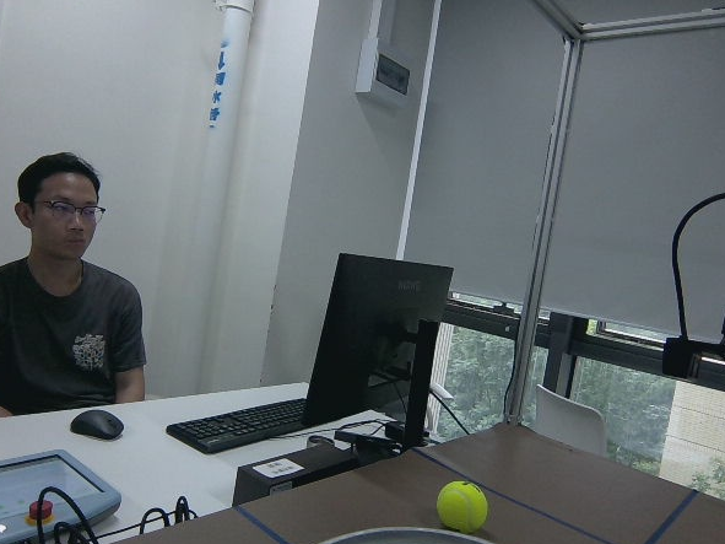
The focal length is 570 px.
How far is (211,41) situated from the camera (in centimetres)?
252.0

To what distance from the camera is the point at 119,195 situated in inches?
91.48

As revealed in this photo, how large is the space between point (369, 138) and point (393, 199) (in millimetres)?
347

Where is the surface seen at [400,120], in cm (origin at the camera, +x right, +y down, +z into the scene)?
(18.9, -75.2, 283.3)

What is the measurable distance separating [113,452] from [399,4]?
237.7 centimetres

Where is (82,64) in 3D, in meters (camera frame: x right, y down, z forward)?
(-1.065, -0.790, 2.150)

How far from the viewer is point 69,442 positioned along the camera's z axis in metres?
1.088

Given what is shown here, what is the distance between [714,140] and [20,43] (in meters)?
2.528

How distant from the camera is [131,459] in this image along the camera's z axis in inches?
41.70

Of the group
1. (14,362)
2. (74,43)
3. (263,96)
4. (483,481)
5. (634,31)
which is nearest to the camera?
(483,481)

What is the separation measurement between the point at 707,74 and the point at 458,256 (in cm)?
122.4

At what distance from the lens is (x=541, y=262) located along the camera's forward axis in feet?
4.321

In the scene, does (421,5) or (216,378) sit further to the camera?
(421,5)

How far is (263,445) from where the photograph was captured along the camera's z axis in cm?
122.6

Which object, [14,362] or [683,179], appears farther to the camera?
[683,179]

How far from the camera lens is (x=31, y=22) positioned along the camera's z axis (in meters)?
2.012

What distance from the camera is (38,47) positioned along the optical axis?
203.6 centimetres

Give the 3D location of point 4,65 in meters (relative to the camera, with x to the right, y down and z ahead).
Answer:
(-1.254, -0.722, 1.969)

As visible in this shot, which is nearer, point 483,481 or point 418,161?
point 483,481

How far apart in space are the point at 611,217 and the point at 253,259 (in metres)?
1.481

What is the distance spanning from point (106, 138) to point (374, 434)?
1659 millimetres

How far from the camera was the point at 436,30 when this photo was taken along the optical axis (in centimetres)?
286.7

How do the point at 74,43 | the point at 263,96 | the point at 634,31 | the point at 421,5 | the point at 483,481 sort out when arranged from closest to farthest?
the point at 483,481, the point at 634,31, the point at 74,43, the point at 263,96, the point at 421,5
